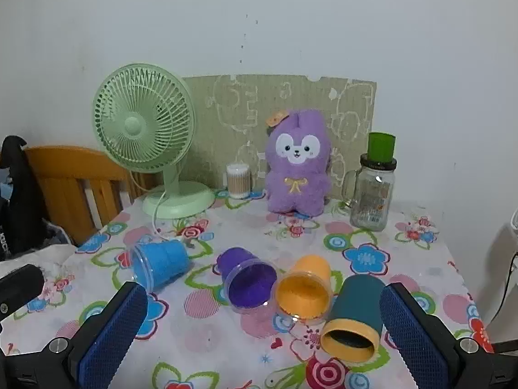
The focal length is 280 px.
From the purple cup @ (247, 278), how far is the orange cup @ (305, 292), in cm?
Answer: approximately 8.9 centimeters
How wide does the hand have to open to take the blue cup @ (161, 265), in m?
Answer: approximately 0.066 meters
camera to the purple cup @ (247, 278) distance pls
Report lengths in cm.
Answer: approximately 39.1 centimeters
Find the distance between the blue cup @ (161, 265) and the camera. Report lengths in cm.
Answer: approximately 37.5 centimeters
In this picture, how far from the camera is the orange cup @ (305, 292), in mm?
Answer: approximately 346 millimeters
